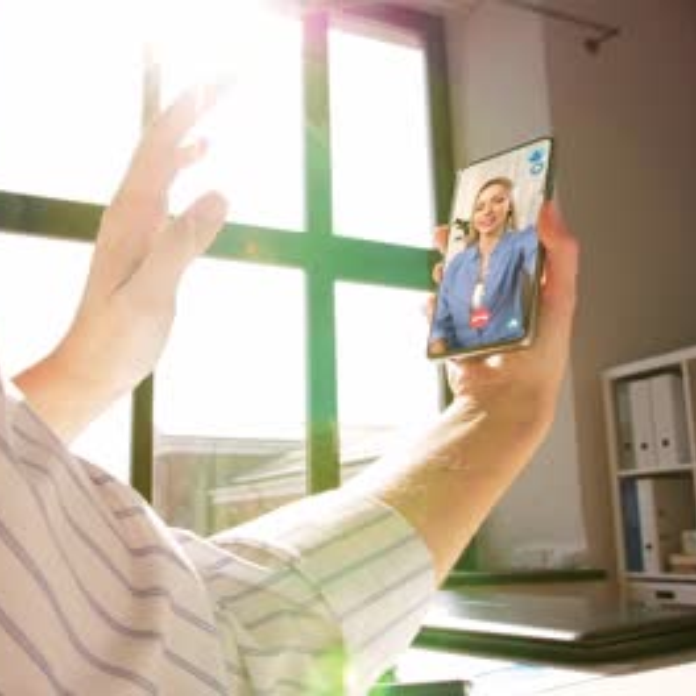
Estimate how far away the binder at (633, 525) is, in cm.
258.6
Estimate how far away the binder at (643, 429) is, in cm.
260.0
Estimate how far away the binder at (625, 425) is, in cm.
268.2
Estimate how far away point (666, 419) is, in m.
2.504
